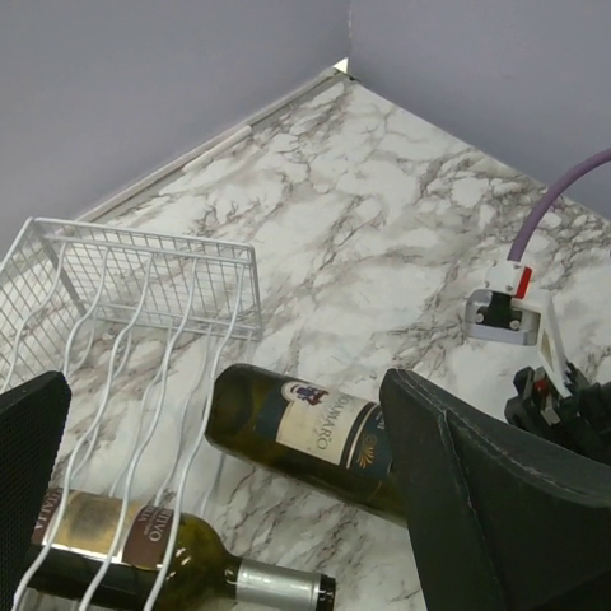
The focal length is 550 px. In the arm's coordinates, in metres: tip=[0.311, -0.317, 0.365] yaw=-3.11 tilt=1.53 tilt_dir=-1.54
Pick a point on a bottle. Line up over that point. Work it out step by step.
Bottle: at (295, 427)
Spot straight below the gripper: (265, 610)
Offset right in the image ≈ 0.027 m
Offset up in the image ≈ 0.096 m
Image right, in the arm's axes = (cos(yaw), sin(yaw)) = (cos(-3.11), sin(-3.11)) = (-1.000, -0.032)
Image up, in the arm's axes = (-sin(yaw), cos(yaw)) = (0.032, -1.000)
Move = offset right · image right + offset up · image up = 0.027 · (-1.000, -0.032) + 0.096 · (0.032, -1.000) = (-0.024, -0.097) m
Goal = tip + move = (0.311, -0.317) + (-0.024, -0.097) = (0.287, -0.414) m
Distance to move = √((-0.024)² + (-0.097)²) = 0.100 m
Already lined up (within 0.02 m)? 0.100 ≥ 0.02, so no
